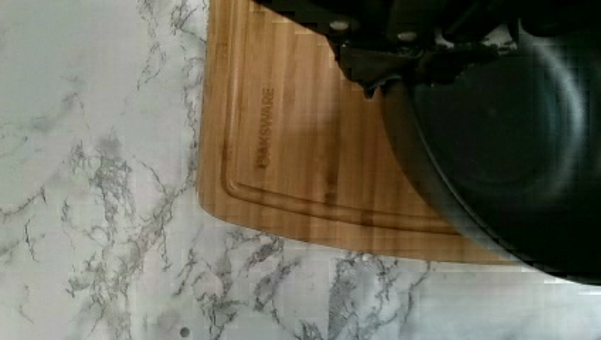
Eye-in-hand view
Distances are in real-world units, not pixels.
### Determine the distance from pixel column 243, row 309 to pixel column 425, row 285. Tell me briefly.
Straight line: 11.3 cm.

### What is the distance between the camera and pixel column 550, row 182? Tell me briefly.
Depth: 23.8 cm.

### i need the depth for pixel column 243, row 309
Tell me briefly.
Maybe 27.3 cm.

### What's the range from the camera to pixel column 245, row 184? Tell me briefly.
I'd estimate 26.2 cm.

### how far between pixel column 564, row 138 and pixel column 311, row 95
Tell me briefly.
The distance is about 14.6 cm.

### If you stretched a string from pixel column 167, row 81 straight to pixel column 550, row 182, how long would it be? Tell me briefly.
They're about 24.2 cm apart.

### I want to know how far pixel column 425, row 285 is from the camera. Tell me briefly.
About 26.6 cm from the camera.

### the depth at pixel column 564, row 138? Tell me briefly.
Approximately 24.5 cm.

